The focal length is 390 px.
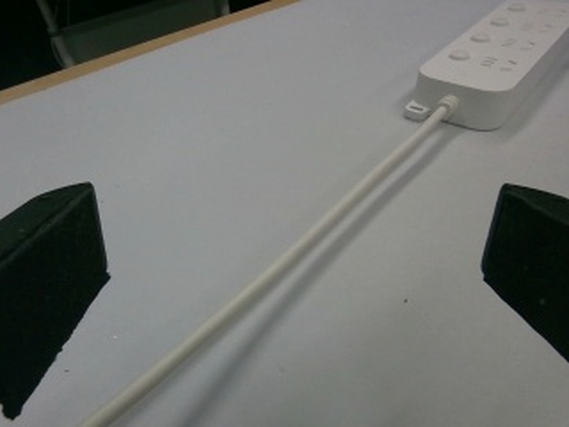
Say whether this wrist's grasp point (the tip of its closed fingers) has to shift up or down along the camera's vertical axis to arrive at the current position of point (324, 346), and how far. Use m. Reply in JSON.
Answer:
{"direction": "down", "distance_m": 0.052}

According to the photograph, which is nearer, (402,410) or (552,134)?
(402,410)

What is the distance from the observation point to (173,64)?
423 millimetres

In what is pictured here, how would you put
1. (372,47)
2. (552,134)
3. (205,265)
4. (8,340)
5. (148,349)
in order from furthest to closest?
(372,47) → (552,134) → (205,265) → (148,349) → (8,340)

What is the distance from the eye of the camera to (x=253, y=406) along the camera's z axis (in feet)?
0.504

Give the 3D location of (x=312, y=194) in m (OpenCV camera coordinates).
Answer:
(0.017, -0.012, 0.248)

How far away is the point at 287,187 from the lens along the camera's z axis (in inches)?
10.03

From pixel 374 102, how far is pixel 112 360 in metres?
0.273

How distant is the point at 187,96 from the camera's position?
1.190ft

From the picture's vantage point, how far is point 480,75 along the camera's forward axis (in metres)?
0.282

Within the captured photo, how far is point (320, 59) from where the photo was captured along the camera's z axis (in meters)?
0.403

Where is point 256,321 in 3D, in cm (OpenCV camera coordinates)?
(-1.3, 5.1, 18.3)

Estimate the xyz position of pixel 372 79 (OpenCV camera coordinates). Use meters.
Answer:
(0.081, -0.125, 0.362)

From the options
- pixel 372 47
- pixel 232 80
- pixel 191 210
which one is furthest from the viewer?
pixel 372 47

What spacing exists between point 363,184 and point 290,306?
0.086 metres

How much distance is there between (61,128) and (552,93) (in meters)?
0.416

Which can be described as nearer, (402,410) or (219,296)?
(402,410)

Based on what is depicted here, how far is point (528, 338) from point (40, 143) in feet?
1.211

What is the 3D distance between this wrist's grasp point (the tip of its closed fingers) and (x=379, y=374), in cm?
8.4

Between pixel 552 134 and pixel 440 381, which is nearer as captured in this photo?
pixel 440 381

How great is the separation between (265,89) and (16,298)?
12.92 inches

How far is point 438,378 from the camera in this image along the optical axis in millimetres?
158

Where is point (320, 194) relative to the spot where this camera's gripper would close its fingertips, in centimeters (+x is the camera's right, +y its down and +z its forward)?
(1.8, -1.8, 13.5)

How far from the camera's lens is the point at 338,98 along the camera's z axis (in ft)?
1.108

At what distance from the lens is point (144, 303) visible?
0.639 feet

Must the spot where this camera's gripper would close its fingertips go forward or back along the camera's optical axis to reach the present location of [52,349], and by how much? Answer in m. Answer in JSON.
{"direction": "back", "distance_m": 0.042}

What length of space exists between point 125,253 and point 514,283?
198 millimetres
